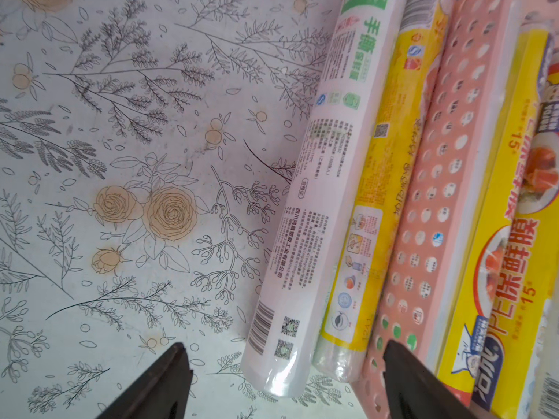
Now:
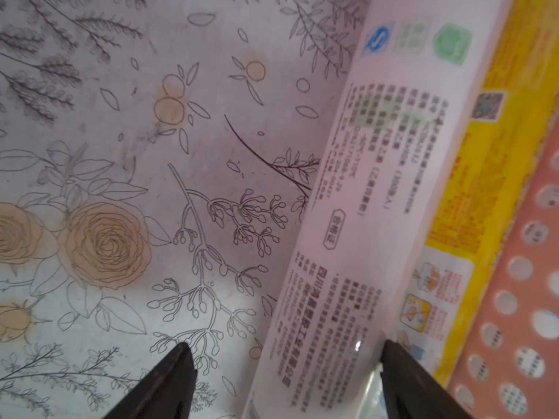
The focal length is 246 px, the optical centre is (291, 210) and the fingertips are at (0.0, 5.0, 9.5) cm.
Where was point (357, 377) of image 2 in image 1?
[318, 266]
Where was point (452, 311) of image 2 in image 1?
[373, 238]
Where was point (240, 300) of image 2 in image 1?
[250, 251]
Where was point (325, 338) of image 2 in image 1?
[300, 245]
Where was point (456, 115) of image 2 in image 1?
[358, 131]
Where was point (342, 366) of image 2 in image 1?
[310, 260]
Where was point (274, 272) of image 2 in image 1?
[272, 233]
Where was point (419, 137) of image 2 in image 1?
[340, 141]
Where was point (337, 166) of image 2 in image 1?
[304, 158]
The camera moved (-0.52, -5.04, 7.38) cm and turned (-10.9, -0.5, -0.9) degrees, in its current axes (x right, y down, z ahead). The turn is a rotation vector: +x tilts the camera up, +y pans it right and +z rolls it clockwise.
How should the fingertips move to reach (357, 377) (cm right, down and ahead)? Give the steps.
Match in image 1: (318, 266)
Lens distortion: small
Without the rotation = (318, 266) rotated by (10.9, 0.5, 0.9) degrees = (319, 219)
Disparity in y = 219 - 377 = -158 px
Pixels from centre = 219 - 210 = 9 px
Depth = (focal length * move down - pixels from centre * move ahead) / disparity = (246 * (-5.04) - 9 * 7.38) / (-158) = (-1239.84 - 66.42) / (-158) = -1306.26 / (-158) = 8.3 cm
Right of the camera: about 2.2 cm
Down from the camera: about 5.3 cm
Offset = (right, down, depth) - fingertips = (2.2, 5.3, 8.3) - (0.0, 5.0, 9.5) = (2.2, 0.3, -1.2) cm
Between the fingers? maybe
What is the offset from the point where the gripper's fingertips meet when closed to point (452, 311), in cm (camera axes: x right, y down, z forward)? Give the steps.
Match in image 1: (373, 238)
Lens distortion: small
Without the rotation = (373, 238) rotated by (10.9, 0.5, 0.9) degrees = (375, 192)
Disparity in y = 192 - 311 = -119 px
Pixels from centre = 192 - 210 = -18 px
Depth = (focal length * move down - pixels from centre * move ahead) / disparity = (246 * (-5.04) - (-18) * 7.38) / (-119) = (-1239.84 - (-132.84)) / (-119) = -1107 / (-119) = 9.3 cm
Right of the camera: about 6.1 cm
Down from the camera: about 3.6 cm
Offset = (right, down, depth) - fingertips = (6.1, 3.6, 9.3) - (0.0, 5.0, 9.5) = (6.1, -1.4, -0.2) cm
Between the fingers? no
